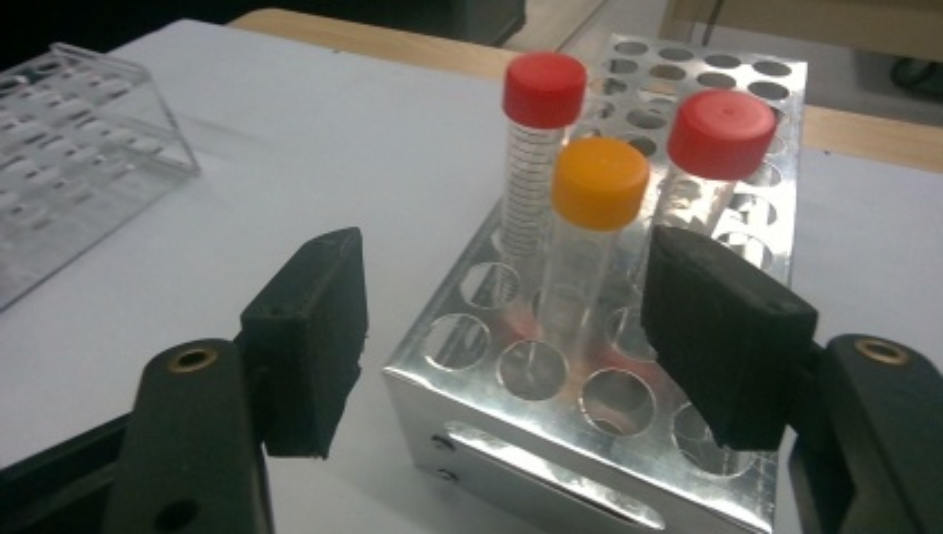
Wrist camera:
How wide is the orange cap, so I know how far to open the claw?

That'd be about 19 mm.

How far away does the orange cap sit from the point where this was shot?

101 mm.

